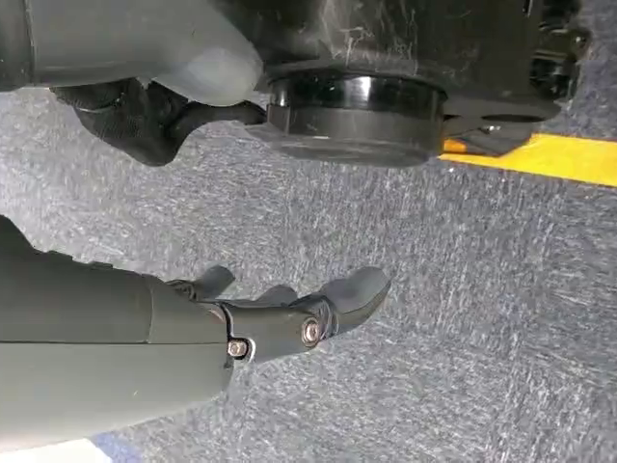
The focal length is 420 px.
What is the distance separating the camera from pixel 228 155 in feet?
3.142

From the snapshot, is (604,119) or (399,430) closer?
(604,119)

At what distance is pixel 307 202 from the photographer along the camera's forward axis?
873 mm

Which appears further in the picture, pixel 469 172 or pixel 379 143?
pixel 469 172

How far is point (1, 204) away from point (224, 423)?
1.229m

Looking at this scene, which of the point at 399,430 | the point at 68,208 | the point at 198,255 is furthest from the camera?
the point at 68,208

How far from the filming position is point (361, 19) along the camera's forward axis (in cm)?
19.8

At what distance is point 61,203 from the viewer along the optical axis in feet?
4.275

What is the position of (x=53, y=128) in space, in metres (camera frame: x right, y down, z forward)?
(-0.828, -0.334, 1.286)

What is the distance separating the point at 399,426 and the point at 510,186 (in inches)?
19.39

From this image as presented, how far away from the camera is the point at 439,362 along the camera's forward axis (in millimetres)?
774

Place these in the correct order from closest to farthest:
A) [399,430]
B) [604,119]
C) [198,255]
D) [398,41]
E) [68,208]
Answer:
[398,41] < [604,119] < [399,430] < [198,255] < [68,208]

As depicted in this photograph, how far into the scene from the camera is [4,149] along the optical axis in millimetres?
1456

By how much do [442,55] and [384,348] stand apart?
0.681 meters

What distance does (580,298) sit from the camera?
2.174 feet

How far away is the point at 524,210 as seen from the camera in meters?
0.684

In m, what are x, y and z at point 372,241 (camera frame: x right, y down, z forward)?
(0.121, 0.020, 0.811)

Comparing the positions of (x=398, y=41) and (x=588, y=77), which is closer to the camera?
(x=398, y=41)

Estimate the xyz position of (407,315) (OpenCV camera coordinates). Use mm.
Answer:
(182, 157, 793)

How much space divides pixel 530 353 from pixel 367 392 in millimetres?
306

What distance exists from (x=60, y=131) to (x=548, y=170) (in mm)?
1324

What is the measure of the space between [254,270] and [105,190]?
0.568 metres

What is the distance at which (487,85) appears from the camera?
0.254m
